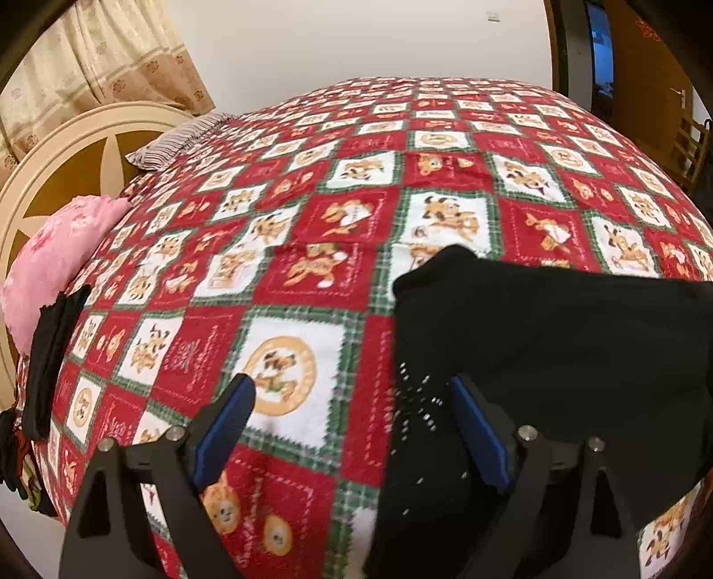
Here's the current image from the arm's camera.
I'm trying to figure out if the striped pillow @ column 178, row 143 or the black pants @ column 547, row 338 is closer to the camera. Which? black pants
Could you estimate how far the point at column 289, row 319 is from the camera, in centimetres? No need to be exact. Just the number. 18
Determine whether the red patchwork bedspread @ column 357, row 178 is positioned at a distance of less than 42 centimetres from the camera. Yes
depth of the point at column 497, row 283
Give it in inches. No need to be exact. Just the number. 4
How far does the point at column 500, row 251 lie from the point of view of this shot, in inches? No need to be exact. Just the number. 7
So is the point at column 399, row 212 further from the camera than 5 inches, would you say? Yes
